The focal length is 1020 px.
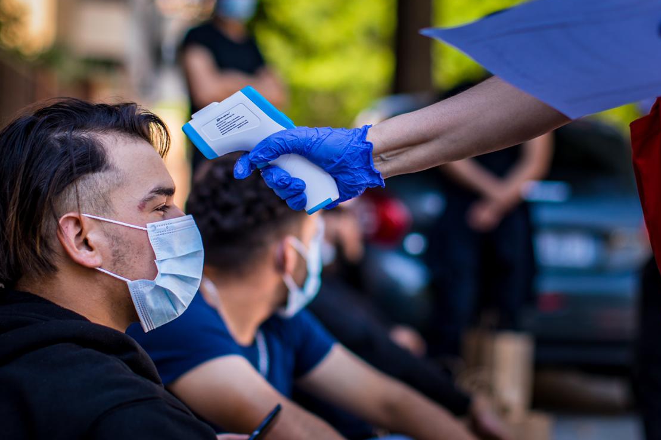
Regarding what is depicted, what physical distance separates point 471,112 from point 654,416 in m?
2.62

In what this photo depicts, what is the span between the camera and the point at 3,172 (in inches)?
68.2

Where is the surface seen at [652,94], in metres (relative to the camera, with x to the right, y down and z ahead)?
(0.48, -0.19, 1.52)

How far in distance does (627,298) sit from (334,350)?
3370mm

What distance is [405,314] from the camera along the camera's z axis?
594cm

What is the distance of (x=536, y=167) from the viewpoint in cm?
562

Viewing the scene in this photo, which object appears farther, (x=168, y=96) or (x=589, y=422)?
(x=168, y=96)

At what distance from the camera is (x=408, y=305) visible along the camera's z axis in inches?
233

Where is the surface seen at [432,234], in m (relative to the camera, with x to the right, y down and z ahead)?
(0.57, 0.08, 5.69)

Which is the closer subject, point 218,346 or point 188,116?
point 218,346

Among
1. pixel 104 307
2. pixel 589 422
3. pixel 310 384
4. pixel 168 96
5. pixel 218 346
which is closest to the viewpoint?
pixel 104 307

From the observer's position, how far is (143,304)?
185cm

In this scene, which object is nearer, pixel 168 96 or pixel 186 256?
pixel 186 256

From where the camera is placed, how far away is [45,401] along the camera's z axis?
4.62ft

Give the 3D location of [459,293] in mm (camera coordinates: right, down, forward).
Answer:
(690, 396, 5462)

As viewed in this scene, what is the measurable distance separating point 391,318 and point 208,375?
368 cm

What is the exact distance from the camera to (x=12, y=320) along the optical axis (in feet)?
5.00

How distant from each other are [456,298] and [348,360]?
238 cm

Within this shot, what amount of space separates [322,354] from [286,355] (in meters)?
0.16

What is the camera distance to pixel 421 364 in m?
3.70

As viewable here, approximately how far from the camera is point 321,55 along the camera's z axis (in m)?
22.2

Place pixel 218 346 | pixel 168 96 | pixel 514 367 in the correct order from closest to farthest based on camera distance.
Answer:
1. pixel 218 346
2. pixel 514 367
3. pixel 168 96

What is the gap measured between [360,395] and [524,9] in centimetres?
183
